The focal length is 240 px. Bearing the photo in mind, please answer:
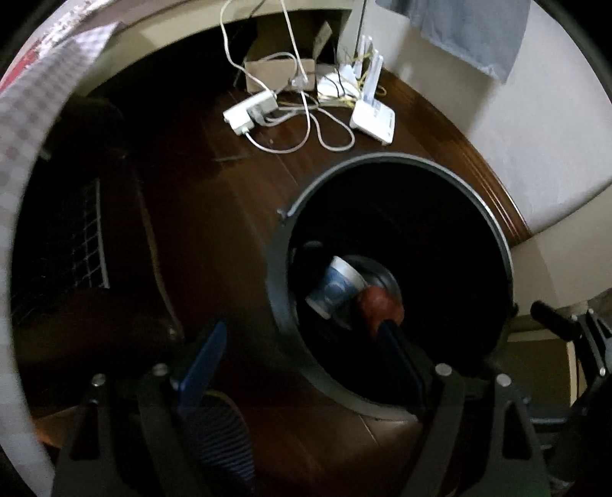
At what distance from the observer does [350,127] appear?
1.591 ft

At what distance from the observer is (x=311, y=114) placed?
1.687ft

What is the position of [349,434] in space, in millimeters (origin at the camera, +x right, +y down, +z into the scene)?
(91, 319, 335)

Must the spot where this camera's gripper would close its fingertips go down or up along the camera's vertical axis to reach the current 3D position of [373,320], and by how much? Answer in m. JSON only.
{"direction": "down", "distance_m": 0.058}

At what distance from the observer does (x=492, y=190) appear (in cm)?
42.8

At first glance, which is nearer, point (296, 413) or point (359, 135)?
point (296, 413)

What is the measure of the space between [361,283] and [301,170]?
0.907 ft

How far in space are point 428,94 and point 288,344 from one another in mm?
701

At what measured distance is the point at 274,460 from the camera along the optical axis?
1.035 ft

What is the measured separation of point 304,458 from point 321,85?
2.948ft

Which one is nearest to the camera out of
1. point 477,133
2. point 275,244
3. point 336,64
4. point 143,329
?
point 275,244

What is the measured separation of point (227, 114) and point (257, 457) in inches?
29.38

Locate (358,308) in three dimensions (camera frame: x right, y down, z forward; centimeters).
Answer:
(9.5, 7.7, 36.2)

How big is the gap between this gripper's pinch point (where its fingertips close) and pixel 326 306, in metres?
0.222

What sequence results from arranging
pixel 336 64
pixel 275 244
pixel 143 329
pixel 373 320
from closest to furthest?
pixel 275 244 < pixel 143 329 < pixel 373 320 < pixel 336 64

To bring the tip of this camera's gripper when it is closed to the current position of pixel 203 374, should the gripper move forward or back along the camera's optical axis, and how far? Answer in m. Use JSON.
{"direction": "back", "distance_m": 0.048}

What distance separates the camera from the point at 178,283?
1.330 feet

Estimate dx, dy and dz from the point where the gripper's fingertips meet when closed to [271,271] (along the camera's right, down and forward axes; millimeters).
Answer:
(-20, -27, 37)

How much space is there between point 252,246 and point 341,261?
0.568ft

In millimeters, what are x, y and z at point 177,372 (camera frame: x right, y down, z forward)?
(-45, 42, 70)

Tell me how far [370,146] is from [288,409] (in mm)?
586

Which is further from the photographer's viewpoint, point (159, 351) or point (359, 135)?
point (359, 135)

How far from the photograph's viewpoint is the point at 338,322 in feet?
1.203

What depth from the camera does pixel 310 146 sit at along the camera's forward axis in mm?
496

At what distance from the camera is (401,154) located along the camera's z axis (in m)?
0.196

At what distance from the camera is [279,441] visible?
0.329 meters

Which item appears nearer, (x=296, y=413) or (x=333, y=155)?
(x=296, y=413)
